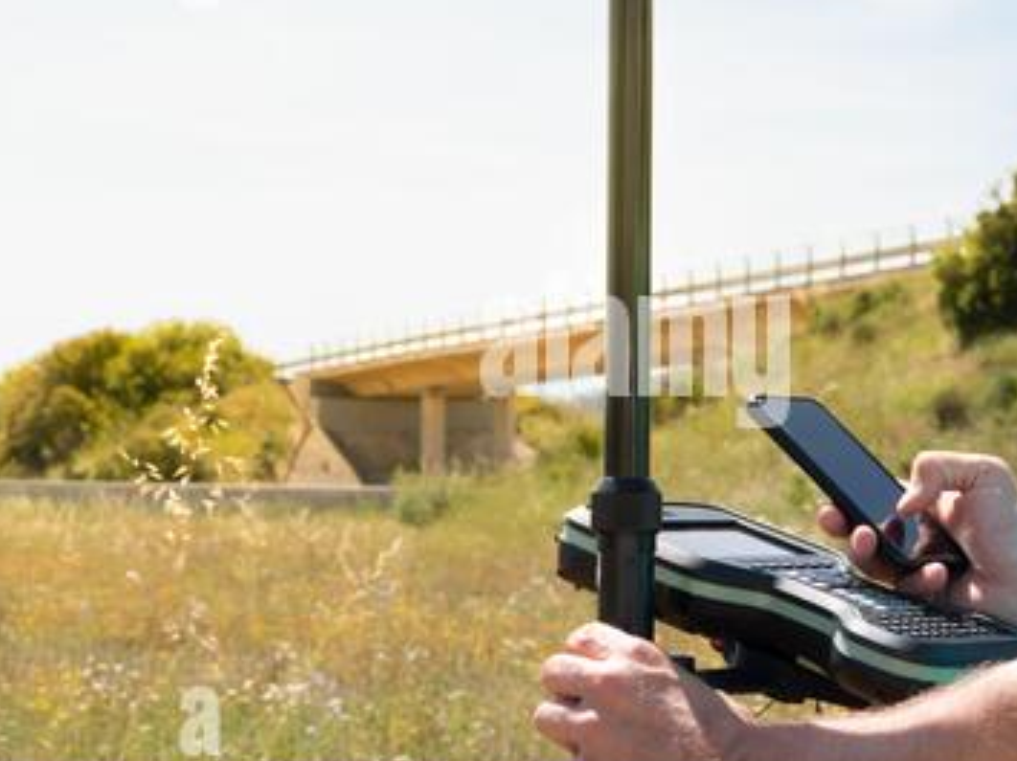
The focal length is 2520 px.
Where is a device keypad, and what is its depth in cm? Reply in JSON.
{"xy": [880, 601], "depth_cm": 112.4}
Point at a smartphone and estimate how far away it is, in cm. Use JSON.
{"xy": [854, 483], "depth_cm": 121.6}
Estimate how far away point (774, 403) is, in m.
1.203
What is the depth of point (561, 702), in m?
1.060
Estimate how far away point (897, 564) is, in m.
1.199
